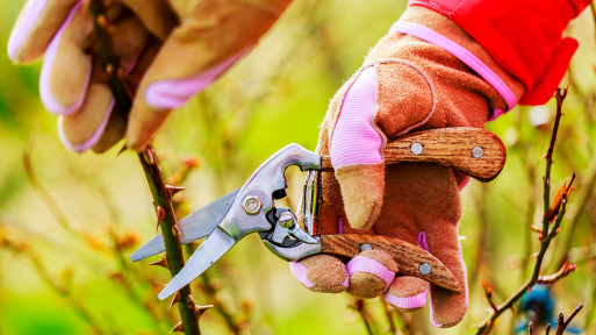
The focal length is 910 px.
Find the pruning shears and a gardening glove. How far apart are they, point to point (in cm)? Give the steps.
Pruning shears: at (302, 242), depth ≈ 48.6 cm
Gardening glove: at (402, 189), depth ≈ 50.3 cm
Offset across the image ≈ 6.2 cm
Depth offset = 50.3 - 48.6 = 1.7 cm
Distance = sqrt(offset across the image^2 + depth offset^2) = sqrt(6.2^2 + 1.7^2) = 6.4 cm
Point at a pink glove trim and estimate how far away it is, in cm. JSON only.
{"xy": [462, 57], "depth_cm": 50.4}
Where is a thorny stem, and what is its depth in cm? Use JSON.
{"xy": [550, 157], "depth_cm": 53.1}
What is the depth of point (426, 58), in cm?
50.0
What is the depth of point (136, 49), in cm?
43.9
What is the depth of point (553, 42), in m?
0.532
